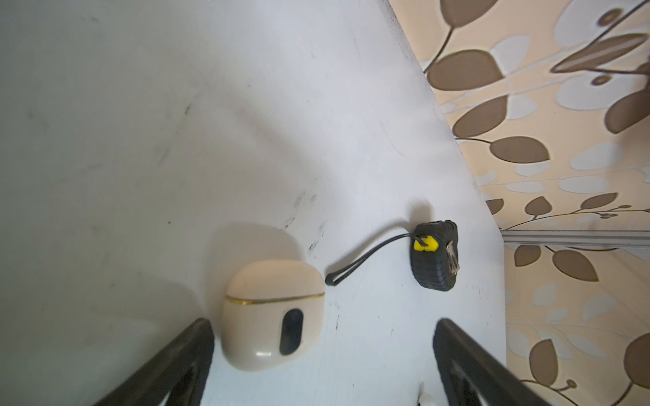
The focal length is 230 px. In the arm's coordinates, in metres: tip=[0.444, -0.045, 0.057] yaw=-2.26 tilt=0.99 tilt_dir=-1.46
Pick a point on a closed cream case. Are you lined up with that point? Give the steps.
Closed cream case: pixel (271, 313)
Going straight down, the gripper lands at: (294, 324)
Offset right in the picture: about -0.012 m
Offset up in the picture: about 0.007 m
Picture right, in the arm's axes = (cos(yaw), sin(yaw)) = (cos(-2.26), sin(-2.26)) = (-0.636, -0.772)
Picture up, in the arm's axes = (-sin(yaw), cos(yaw)) = (0.772, -0.636)
Move = offset right * picture right + offset up * picture up = -0.012 * (-0.636, -0.772) + 0.007 * (0.772, -0.636) = (0.013, 0.005) m
New position = tip + move = (0.444, -0.045) + (0.013, 0.005) = (0.457, -0.040) m
Distance to move = sqrt(0.013^2 + 0.005^2) = 0.014 m
Lined up (within 0.02 m)? 0.014 < 0.02, so yes
